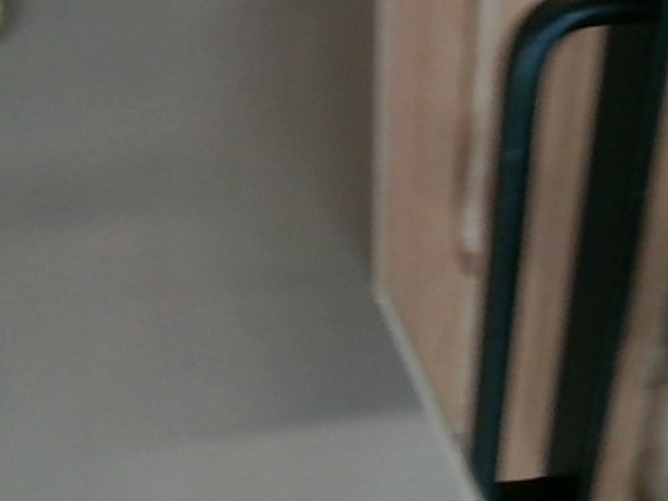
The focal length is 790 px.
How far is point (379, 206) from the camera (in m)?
0.496
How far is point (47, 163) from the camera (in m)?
0.463
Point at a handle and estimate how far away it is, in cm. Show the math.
Position in the image: (640, 7)
Edge pixels: (495, 210), (638, 233)
Apparent span = sqrt((638 - 495)^2 + (233 - 210)^2) = 145 px
Real span: about 3.6 cm
Depth = focal length * real span / apparent span = 790 * 3.6 / 145 = 19.6 cm
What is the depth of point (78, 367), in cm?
52.8
